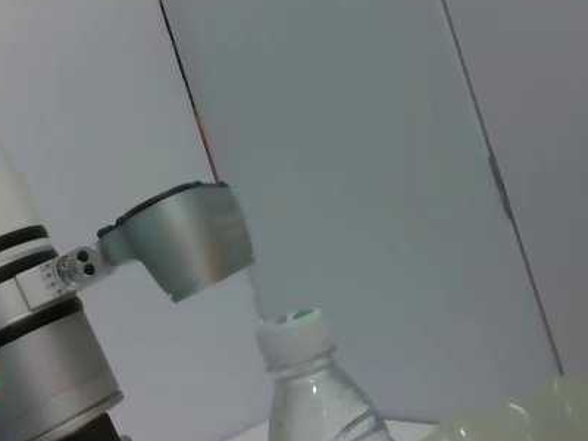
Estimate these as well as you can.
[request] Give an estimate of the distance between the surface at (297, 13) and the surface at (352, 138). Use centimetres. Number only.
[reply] 11.8
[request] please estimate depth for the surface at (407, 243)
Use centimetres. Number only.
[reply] 72.9
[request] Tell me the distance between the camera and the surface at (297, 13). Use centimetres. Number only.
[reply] 75.5
